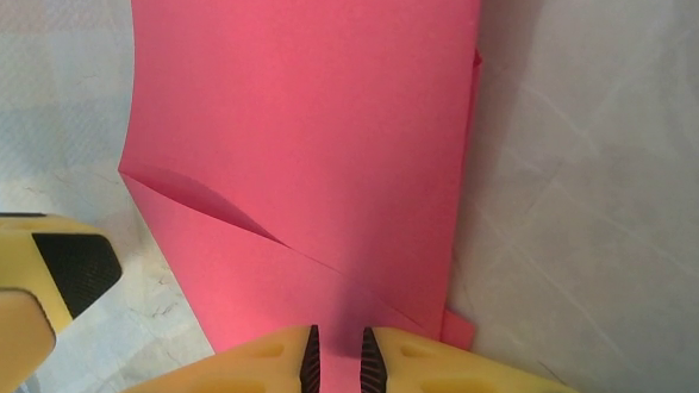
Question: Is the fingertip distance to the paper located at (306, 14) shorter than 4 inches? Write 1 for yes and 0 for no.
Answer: 1

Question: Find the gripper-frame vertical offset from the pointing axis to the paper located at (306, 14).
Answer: 2.4 inches up

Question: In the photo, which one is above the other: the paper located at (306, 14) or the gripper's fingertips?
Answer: the paper located at (306, 14)

